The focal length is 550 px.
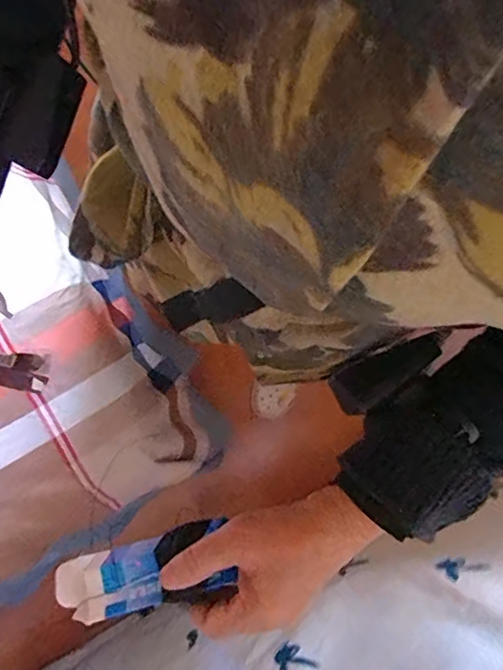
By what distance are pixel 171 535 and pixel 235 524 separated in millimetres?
67

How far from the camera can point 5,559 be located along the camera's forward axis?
2.467 feet

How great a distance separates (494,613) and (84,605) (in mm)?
402

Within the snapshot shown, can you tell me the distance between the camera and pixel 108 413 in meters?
0.778

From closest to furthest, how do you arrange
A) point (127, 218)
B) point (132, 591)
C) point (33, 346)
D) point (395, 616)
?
point (132, 591) → point (127, 218) → point (395, 616) → point (33, 346)

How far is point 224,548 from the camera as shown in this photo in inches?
12.75

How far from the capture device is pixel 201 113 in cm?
18.8

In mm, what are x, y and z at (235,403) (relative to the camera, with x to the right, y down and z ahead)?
(-38, 161, 1275)

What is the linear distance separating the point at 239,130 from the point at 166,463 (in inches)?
29.14

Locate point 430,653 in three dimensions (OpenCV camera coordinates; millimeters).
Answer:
(173, 309, 529)

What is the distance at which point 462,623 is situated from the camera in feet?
1.802

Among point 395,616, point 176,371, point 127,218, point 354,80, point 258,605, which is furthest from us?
point 176,371

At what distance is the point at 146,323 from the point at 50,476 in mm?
323

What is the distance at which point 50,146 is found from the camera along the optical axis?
1.126 ft

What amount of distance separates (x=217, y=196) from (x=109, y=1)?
0.081 metres

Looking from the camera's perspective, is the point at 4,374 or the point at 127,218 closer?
the point at 4,374

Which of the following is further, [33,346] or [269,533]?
[33,346]

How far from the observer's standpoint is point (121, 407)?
790mm

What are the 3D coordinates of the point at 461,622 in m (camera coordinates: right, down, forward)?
(0.211, 0.291, 0.552)

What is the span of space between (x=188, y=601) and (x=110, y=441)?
44.2 cm

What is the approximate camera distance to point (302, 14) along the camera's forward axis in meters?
0.145

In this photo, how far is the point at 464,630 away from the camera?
0.536 metres

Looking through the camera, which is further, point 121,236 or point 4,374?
point 121,236
